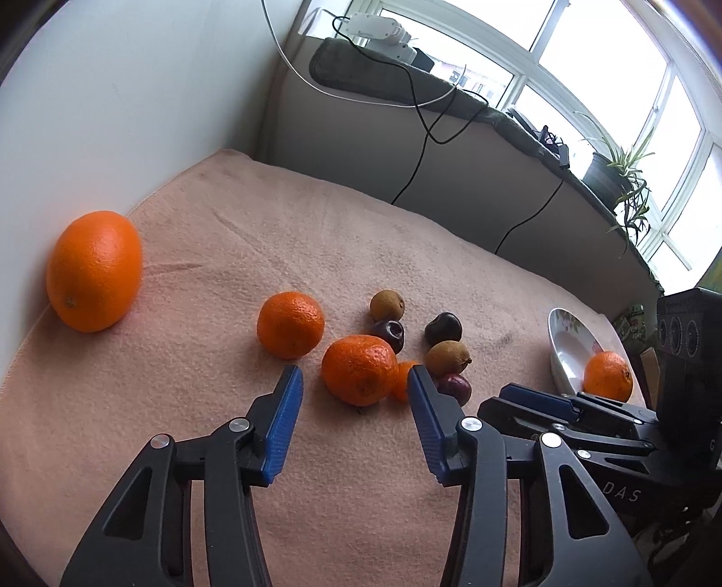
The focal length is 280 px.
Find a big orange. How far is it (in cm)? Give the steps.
Position in the image: (359, 367)
Endpoints: (325, 353), (394, 384)
Apparent size = sqrt((394 - 325)^2 + (384 - 353)^2) = 76 px
True size ≈ 3.9 cm
Distance from the camera = focal length * true size / apparent size = 280 * 3.9 / 76 = 14.4 cm
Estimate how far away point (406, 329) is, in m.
0.204
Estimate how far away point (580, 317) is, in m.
0.370
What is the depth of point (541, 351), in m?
0.252
